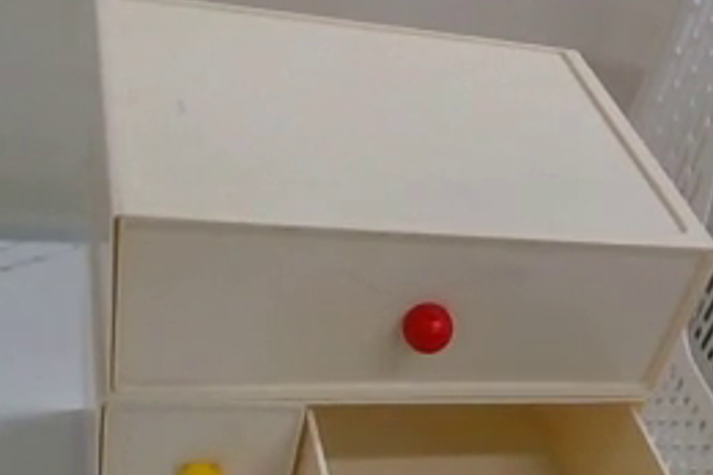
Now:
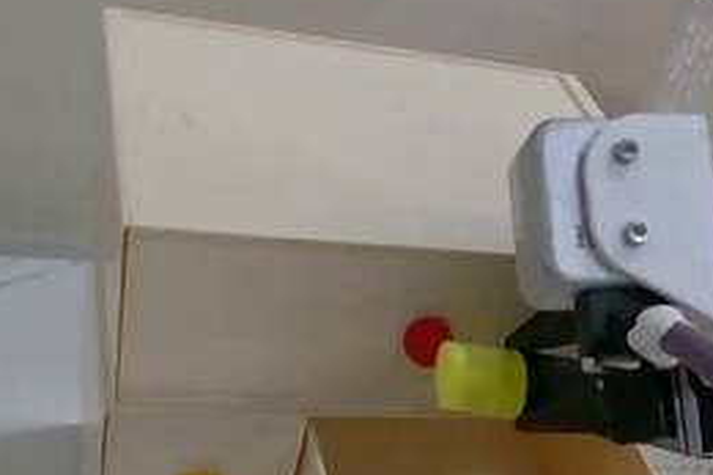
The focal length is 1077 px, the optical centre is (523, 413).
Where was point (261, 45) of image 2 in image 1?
[256, 25]
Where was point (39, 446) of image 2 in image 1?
[42, 432]
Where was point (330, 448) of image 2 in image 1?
[330, 436]
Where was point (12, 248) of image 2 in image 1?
[13, 231]
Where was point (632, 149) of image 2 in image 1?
moved
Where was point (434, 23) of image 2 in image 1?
out of view
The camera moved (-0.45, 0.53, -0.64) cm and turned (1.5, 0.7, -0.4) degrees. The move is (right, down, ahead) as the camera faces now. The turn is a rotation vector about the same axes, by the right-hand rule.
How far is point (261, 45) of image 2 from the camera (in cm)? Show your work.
In image 1: (256, 25)
Lens distortion: small
With the camera's turn undone = (256, 25) rotated by (-1.5, -0.7, 0.4) degrees = (247, 54)
Disparity in x = 247 - 261 = -14 px
Pixels from centre = 247 - 523 = -276 px
Depth = (focal length · move right - pixels from centre · move ahead) / disparity = (1077 · (-0.45) - (-276) · (-0.64)) / (-14) = (-484.65 - 176.64) / (-14) = -661.29 / (-14) = 47.2 cm
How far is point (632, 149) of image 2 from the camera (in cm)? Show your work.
In image 1: it moved, so can't triangulate
Depth ≈ 24.7 cm
